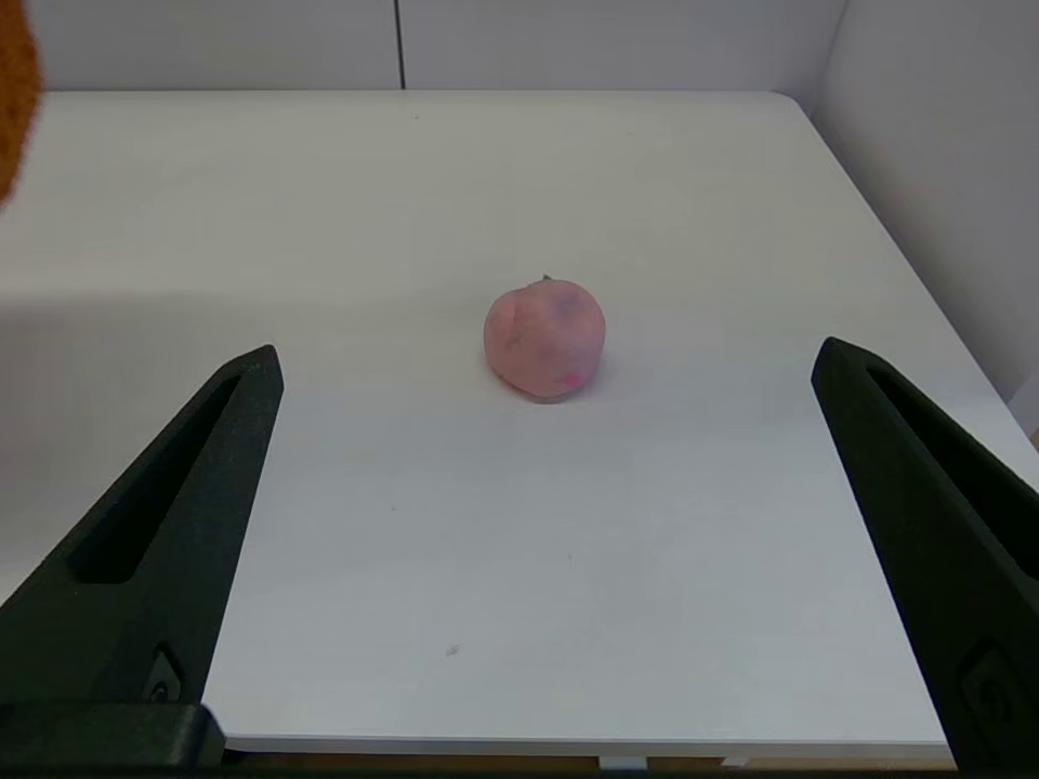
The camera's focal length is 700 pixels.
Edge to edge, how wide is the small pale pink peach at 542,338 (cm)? 6.5 centimetres.
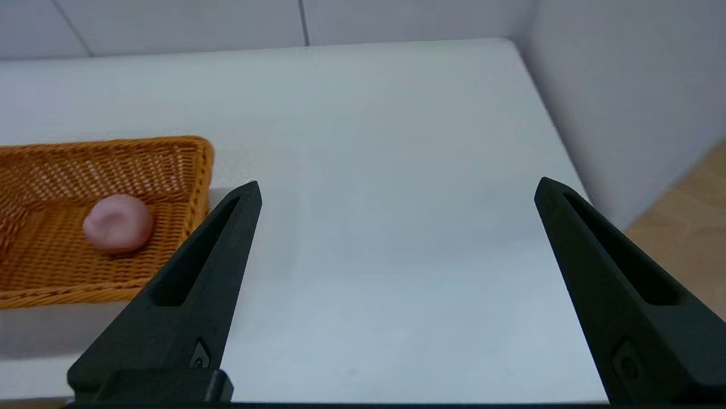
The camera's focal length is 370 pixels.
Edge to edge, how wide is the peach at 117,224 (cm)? 7.0 centimetres.
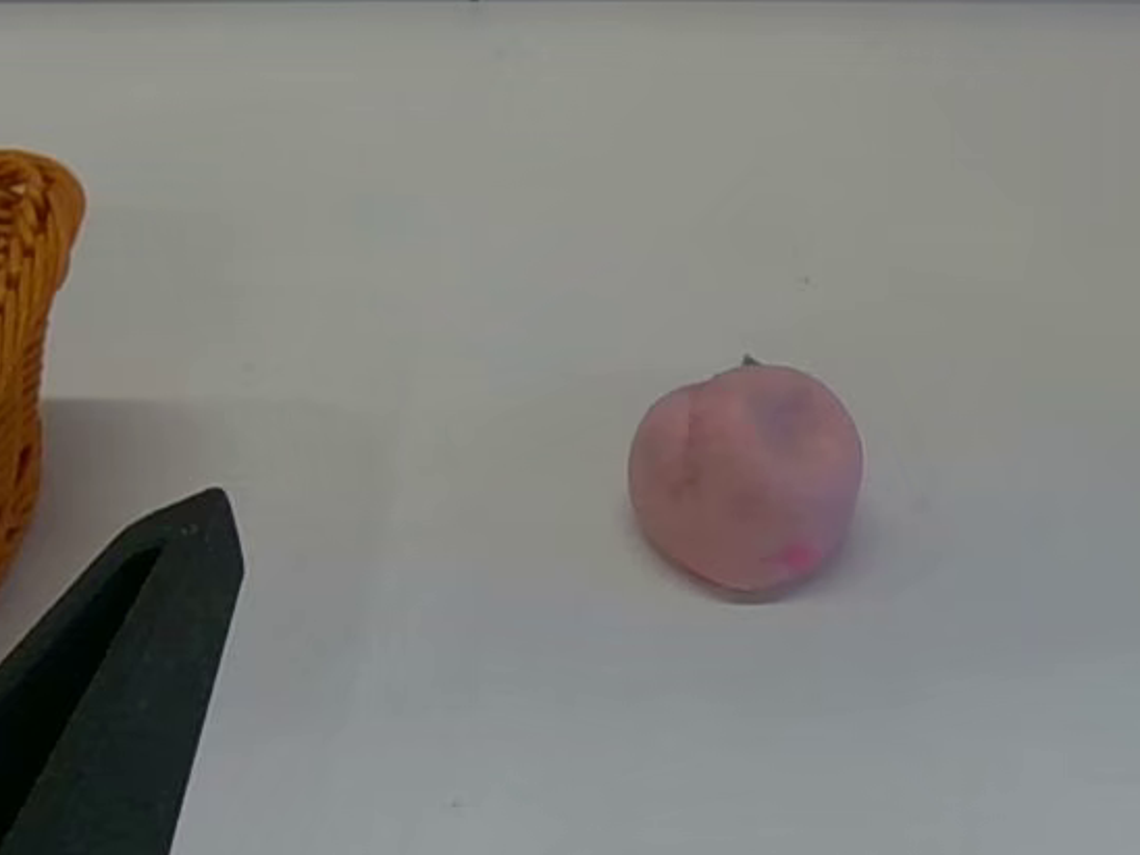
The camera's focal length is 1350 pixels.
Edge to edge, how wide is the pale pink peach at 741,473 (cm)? 6.6 centimetres.
